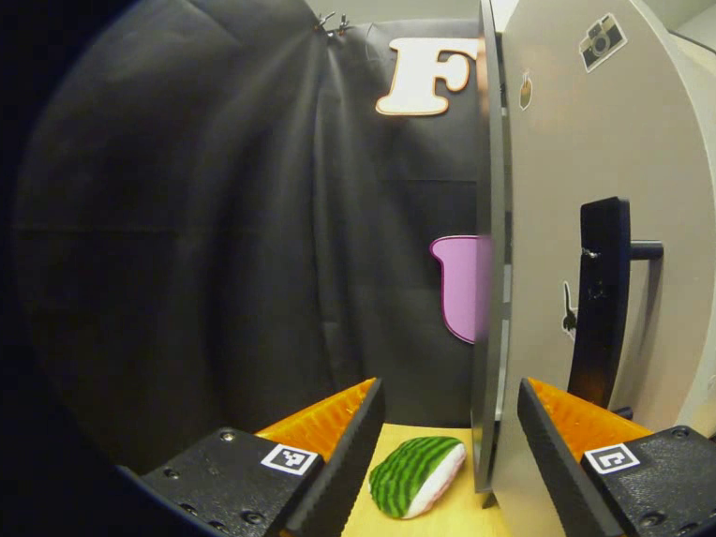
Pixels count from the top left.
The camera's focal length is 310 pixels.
Tell me the distance between the surface at (437, 469) and the surface at (297, 290). (in cm) No need to be exact. 48 centimetres
Judging from the image, how far is the surface at (501, 465) from the surface at (265, 335) (cm)? No need to be exact. 47 centimetres
How far do you reckon the surface at (450, 40) is from the surface at (363, 422) (cm)? No need to be exact. 91 centimetres
Answer this for the image: the surface at (363, 422) closer to the camera than the surface at (437, 469)? yes
Give the depth of the surface at (501, 465) relative to the camera. (in cm) No need to be exact. 29 centimetres
